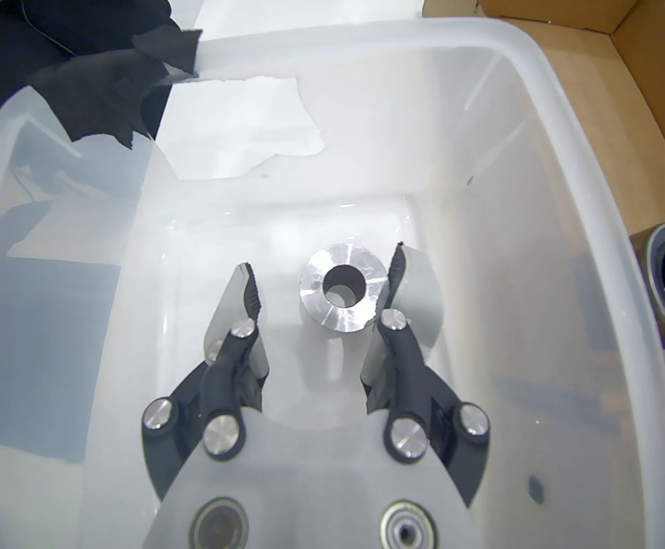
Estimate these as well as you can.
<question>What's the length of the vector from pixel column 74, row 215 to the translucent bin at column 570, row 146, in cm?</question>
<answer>Around 18.9 cm, point to point.</answer>
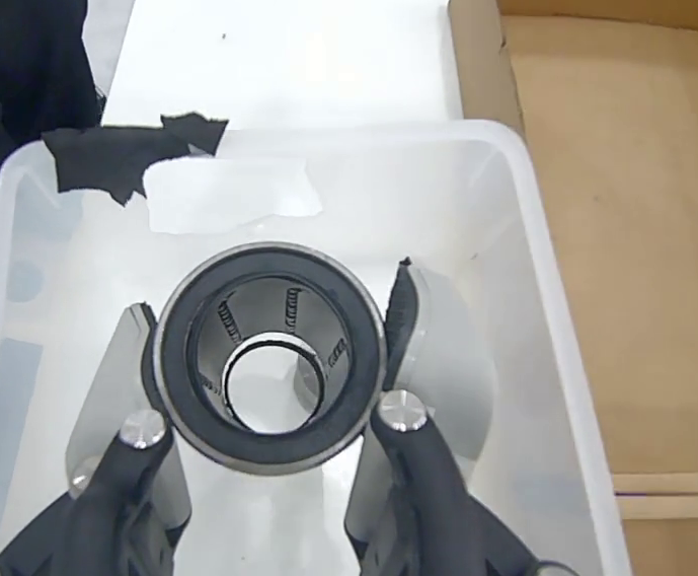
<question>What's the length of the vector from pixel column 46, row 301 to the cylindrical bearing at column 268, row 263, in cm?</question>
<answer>Around 12.2 cm, point to point.</answer>
